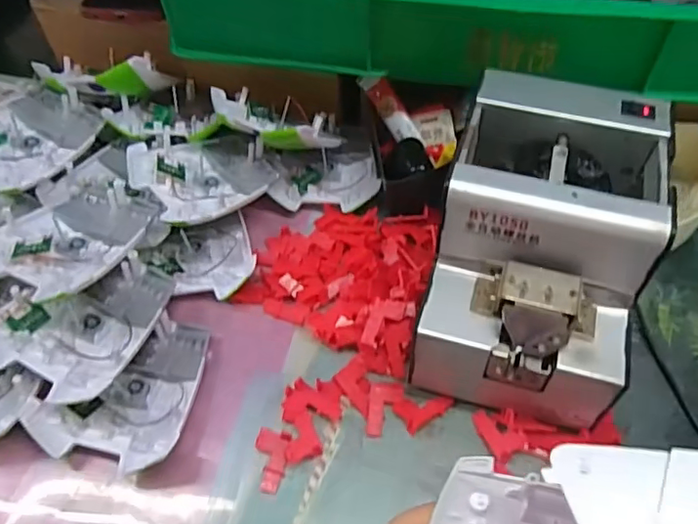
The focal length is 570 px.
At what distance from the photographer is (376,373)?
0.41 meters

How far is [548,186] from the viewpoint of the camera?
31.6 centimetres

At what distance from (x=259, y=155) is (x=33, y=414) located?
0.835ft

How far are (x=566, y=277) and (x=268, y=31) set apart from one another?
295mm

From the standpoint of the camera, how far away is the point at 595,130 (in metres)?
0.36

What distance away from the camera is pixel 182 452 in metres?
0.39

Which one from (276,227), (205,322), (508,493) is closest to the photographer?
(508,493)

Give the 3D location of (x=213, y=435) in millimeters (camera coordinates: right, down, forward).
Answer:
(-92, 119, 396)

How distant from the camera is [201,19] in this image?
446mm

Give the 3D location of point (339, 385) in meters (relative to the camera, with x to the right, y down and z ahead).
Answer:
(-0.006, 0.086, 0.399)

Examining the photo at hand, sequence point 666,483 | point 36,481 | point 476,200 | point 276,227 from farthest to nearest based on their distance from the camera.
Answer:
point 276,227
point 36,481
point 476,200
point 666,483

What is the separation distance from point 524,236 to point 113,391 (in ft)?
0.95

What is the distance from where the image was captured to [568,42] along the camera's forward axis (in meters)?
0.40

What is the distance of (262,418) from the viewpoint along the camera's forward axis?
1.302 ft

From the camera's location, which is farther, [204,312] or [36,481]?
[204,312]

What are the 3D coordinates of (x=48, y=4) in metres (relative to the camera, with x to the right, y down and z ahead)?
(-0.277, -0.238, 0.543)

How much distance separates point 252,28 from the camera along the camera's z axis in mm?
447

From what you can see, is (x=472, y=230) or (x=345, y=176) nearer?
(x=472, y=230)

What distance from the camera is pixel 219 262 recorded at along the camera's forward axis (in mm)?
457

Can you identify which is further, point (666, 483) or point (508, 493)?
point (508, 493)

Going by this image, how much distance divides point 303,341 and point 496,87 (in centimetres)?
22.4

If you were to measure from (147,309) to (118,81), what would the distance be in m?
0.20
